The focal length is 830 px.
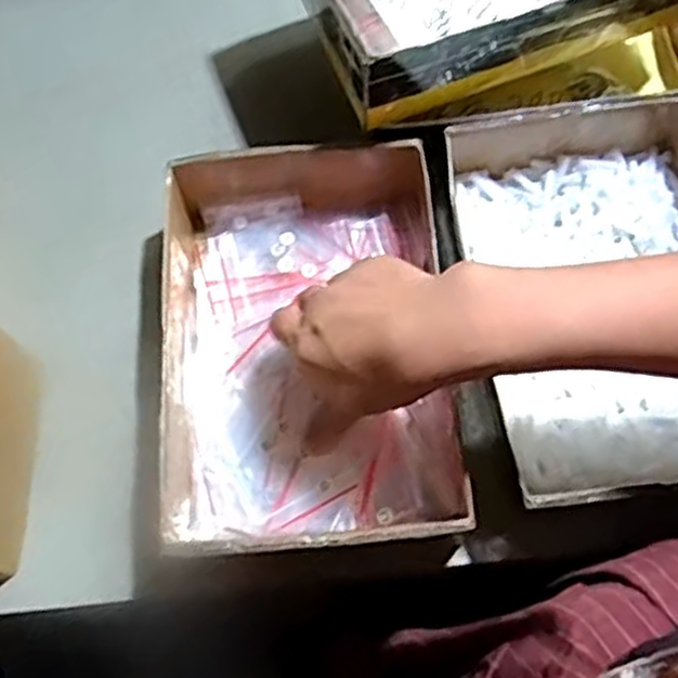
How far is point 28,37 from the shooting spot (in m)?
0.66

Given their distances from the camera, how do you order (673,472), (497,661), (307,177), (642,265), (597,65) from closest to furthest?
(642,265) → (497,661) → (673,472) → (307,177) → (597,65)

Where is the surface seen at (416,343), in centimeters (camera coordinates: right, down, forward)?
(3.8, 0.2, 40.0)

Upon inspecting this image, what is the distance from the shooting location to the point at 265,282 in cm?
56.2

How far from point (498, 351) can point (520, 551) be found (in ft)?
0.62

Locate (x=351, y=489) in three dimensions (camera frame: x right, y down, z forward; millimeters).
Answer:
(8, 89, 508)

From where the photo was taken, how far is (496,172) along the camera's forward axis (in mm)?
576

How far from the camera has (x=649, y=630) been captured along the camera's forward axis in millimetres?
386

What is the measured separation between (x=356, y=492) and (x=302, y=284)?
14.2cm

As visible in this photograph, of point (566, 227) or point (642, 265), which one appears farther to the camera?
point (566, 227)

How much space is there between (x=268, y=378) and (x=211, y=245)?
0.372 ft

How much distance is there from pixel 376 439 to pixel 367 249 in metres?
0.13

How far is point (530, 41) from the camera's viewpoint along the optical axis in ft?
1.65

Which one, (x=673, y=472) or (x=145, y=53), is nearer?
(x=673, y=472)

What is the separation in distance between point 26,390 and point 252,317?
0.505 feet

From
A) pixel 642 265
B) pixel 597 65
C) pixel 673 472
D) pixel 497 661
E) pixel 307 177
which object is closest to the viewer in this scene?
pixel 642 265

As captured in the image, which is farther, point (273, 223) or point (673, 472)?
point (273, 223)

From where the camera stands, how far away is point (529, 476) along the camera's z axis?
50.5 centimetres

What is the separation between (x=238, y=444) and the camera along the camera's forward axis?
20.68 inches

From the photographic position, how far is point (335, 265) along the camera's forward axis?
0.56m

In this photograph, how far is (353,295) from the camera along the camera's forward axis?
1.447 feet

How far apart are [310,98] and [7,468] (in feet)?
1.03

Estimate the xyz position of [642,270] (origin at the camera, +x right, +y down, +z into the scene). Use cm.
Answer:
(14.2, -3.2, 38.2)
